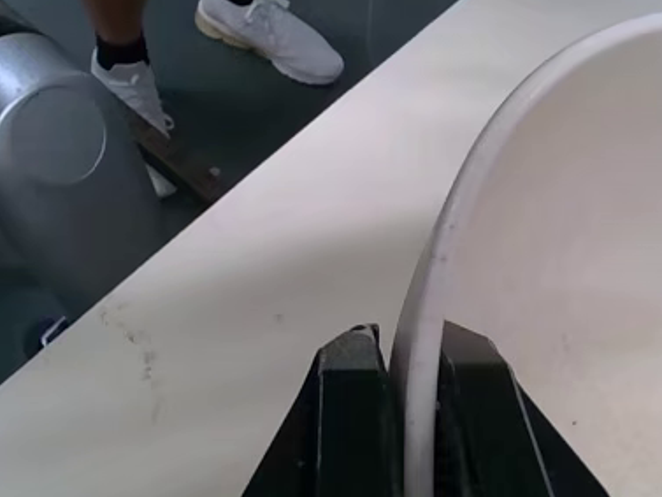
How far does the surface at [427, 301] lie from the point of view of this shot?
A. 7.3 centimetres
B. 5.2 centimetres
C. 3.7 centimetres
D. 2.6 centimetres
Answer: A.
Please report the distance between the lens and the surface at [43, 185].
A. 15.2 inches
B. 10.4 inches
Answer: A.
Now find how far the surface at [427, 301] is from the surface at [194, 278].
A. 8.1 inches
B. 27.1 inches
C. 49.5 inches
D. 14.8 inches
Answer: A.
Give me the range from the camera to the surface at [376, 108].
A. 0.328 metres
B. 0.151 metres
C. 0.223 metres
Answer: A.
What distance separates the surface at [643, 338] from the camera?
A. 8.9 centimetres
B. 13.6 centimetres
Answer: B.
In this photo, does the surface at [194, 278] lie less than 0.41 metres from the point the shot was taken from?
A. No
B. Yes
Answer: B.
